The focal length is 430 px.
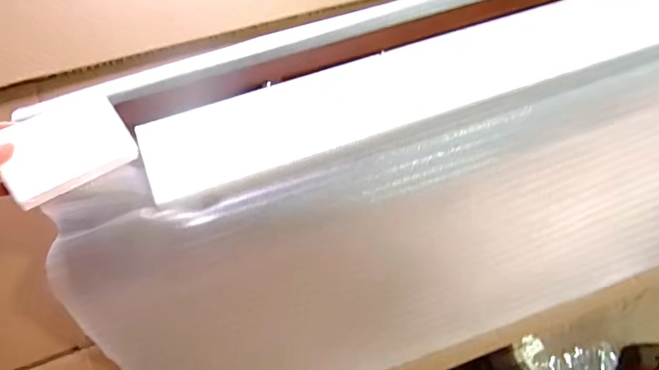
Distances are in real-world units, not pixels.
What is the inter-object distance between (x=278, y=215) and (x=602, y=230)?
17.19 inches

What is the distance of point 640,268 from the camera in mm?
622

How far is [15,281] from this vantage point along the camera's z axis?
538 millimetres

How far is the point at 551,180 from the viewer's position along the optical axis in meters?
0.541

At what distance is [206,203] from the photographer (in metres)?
0.437

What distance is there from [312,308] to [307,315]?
12 millimetres

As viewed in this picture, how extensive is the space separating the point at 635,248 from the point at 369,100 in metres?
0.425

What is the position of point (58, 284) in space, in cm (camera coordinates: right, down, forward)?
(-28.3, 10.4, 42.4)

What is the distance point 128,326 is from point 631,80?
2.145ft

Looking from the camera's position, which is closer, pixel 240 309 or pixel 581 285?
pixel 240 309

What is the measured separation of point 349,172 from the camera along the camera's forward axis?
46.6cm

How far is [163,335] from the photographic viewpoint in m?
0.491

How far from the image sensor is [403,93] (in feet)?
1.633

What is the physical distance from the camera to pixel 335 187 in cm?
46.4

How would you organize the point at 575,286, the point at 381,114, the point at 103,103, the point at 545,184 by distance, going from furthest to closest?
the point at 575,286 → the point at 545,184 → the point at 381,114 → the point at 103,103

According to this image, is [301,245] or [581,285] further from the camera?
[581,285]

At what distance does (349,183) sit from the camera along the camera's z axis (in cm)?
46.7

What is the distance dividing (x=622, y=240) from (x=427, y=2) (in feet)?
1.343

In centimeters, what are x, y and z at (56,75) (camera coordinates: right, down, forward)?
(-43.6, -17.4, 65.8)

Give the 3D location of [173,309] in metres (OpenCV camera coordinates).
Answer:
(-0.186, 0.148, 0.491)

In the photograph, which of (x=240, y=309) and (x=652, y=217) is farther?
(x=652, y=217)

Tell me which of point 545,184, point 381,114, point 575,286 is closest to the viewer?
point 381,114

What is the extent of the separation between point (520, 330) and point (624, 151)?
27.2cm
